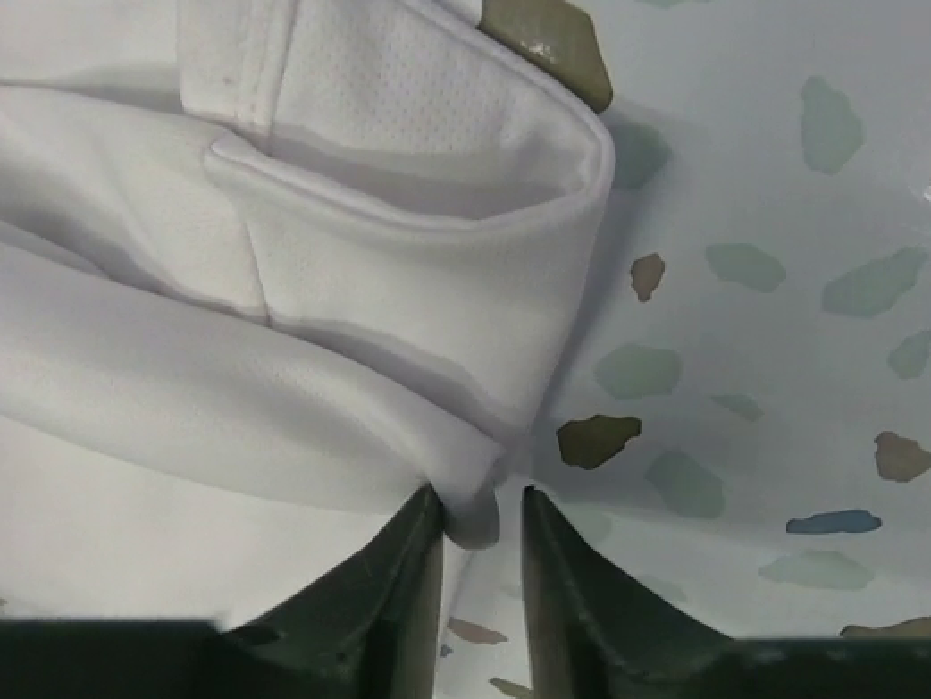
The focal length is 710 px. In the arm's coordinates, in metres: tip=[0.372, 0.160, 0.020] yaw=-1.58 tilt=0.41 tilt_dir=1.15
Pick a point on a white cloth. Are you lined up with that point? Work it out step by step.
White cloth: pixel (263, 310)
Going straight down, the gripper lands at: (479, 503)
Offset right in the image ~ -0.043 m
Offset up in the image ~ 0.040 m
Image right, in the arm's axes = (cos(yaw), sin(yaw)) = (cos(-1.58), sin(-1.58)) = (-0.009, -1.000)
Image up, in the arm's axes = (-sin(yaw), cos(yaw)) = (1.000, -0.009)
Move = offset right * image right + offset up * image up = -0.043 * (-0.009, -1.000) + 0.040 * (1.000, -0.009) = (0.040, 0.043) m
New position = tip + move = (0.372, 0.160) + (0.040, 0.043) = (0.412, 0.203) m
Length of the move = sqrt(0.040**2 + 0.043**2) = 0.059 m
Lined up (within 0.02 m)? 0.059 >= 0.02, so no
